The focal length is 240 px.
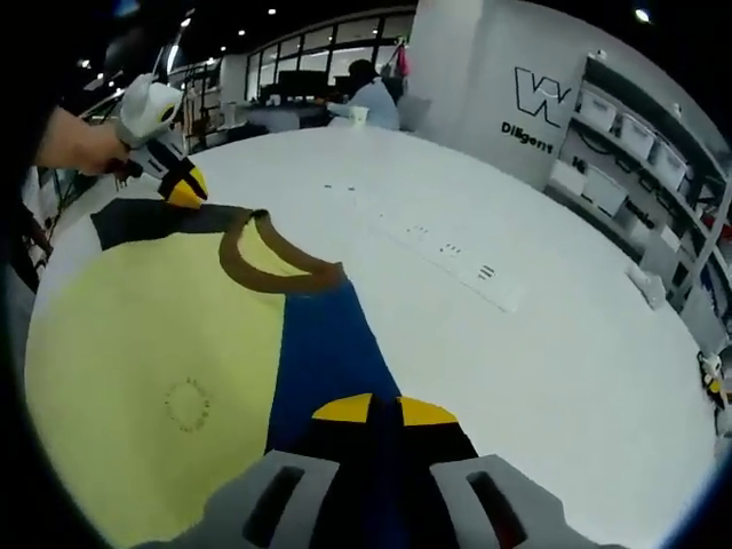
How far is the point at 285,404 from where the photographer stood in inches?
4.27

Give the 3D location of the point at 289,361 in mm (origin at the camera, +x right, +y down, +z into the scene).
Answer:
(-51, 43, 127)

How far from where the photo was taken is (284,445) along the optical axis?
0.302ft

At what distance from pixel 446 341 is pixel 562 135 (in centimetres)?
238.0

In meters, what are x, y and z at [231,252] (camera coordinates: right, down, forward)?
(-0.131, -0.031, 0.186)

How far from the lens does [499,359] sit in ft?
0.506

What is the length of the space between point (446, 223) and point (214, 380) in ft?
0.920

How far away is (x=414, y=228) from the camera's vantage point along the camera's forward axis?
26.0 cm

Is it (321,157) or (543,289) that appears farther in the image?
(321,157)

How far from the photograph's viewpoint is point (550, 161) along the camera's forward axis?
1.553 metres

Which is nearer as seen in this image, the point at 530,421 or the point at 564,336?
the point at 530,421

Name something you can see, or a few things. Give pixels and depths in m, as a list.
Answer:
- person (371, 92): 1.436 m
- blue sleeve (326, 355): 0.132 m
- collar (269, 269): 0.179 m

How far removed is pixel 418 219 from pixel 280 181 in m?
0.206

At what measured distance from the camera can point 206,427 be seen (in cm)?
8.9

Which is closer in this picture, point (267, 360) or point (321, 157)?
point (267, 360)

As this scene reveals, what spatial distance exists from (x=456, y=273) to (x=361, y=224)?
0.109 m

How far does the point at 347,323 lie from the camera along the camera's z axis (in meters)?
0.150

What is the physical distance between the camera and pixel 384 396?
120mm
